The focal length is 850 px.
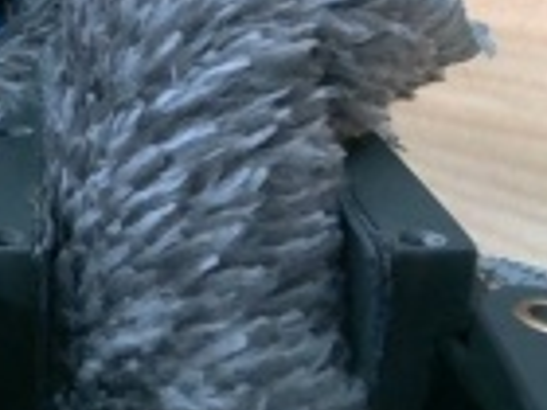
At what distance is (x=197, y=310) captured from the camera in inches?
3.06

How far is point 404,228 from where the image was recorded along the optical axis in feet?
0.261

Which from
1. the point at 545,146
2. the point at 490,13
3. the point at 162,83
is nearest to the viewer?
the point at 162,83

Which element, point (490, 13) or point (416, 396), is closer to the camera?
point (416, 396)

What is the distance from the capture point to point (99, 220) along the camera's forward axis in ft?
0.258

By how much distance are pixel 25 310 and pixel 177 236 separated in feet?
0.050

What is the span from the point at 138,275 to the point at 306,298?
0.016 meters

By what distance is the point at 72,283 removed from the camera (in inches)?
3.11

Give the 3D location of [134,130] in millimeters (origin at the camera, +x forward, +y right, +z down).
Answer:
(79, -13, -7)

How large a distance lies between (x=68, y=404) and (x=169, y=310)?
13 mm

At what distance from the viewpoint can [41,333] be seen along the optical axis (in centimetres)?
7.5

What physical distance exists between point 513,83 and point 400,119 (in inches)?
1.28

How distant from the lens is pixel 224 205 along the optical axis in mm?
79

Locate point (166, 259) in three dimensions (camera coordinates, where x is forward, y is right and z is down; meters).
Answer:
(0.078, -0.010, 0.005)

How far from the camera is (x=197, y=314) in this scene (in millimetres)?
78

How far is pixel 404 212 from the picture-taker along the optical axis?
82 millimetres

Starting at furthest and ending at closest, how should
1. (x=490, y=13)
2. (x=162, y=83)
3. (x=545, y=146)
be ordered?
(x=490, y=13), (x=545, y=146), (x=162, y=83)

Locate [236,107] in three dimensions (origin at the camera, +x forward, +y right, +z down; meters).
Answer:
(0.079, -0.004, -0.009)

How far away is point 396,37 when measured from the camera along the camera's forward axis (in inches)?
3.45

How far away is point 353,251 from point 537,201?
158mm

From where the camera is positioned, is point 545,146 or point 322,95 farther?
point 545,146
